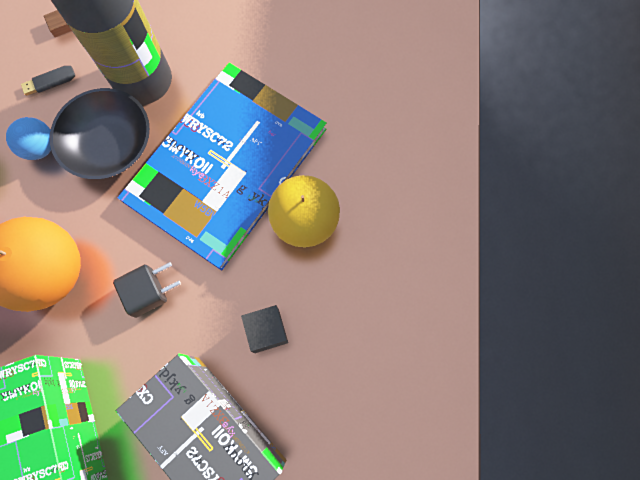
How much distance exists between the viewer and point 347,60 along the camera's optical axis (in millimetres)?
553

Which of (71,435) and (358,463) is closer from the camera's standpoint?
(71,435)

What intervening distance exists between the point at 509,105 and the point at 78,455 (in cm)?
72.0

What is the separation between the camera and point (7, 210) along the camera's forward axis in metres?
0.51

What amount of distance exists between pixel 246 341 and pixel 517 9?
25.83 inches

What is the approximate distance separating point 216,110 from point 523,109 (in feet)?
1.48

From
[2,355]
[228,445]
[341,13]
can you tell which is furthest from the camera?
[341,13]

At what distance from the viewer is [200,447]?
39.0cm

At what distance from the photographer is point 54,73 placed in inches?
21.30

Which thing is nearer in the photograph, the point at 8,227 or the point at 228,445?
the point at 228,445

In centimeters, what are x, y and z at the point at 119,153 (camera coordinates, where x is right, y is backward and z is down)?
(-19.4, -52.3, -8.4)

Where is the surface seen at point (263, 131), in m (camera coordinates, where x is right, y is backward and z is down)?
(-0.054, -0.517, -0.104)

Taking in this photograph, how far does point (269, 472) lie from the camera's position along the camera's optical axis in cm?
38.6

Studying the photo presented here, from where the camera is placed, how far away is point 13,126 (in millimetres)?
492

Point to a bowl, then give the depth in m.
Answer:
(99, 133), 0.528 m

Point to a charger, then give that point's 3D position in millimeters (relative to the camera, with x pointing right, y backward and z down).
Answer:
(142,289), at (-153, -467, 43)

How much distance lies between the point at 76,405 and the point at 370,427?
24.3 centimetres

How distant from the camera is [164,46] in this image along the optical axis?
0.56 m

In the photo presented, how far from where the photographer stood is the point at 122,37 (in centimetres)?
44.4
